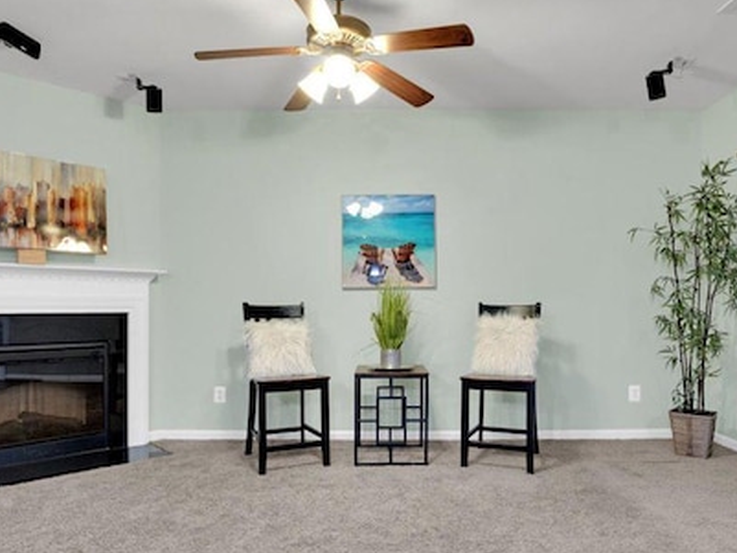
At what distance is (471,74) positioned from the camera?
353 centimetres

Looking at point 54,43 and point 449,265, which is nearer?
point 54,43

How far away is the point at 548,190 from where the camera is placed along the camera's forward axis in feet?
13.4

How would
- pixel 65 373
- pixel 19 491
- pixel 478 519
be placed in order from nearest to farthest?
pixel 478 519 → pixel 19 491 → pixel 65 373

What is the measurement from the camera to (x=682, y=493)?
8.88 ft

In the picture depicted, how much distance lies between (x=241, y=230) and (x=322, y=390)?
144 centimetres

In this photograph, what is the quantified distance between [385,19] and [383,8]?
0.11 metres

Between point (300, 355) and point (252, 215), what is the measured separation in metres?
1.22

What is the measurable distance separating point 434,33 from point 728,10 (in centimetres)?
159

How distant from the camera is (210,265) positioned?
412 cm

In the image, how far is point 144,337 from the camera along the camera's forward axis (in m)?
3.94

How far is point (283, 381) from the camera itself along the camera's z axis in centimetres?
329

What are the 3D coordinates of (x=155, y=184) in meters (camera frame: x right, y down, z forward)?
(-1.55, -0.65, 4.15)

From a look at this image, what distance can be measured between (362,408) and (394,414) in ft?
0.85

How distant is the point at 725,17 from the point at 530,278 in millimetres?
1889

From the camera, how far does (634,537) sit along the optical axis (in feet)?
7.13

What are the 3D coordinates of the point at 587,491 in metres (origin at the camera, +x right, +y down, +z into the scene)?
(1.15, 1.13, 2.76)

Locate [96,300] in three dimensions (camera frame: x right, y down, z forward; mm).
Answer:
(-1825, 175, 3783)

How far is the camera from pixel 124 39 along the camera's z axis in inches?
124

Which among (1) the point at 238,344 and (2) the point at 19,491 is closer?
(2) the point at 19,491

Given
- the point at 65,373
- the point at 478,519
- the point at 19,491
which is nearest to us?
the point at 478,519

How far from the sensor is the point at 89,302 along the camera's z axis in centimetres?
376

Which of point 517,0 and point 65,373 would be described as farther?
point 65,373
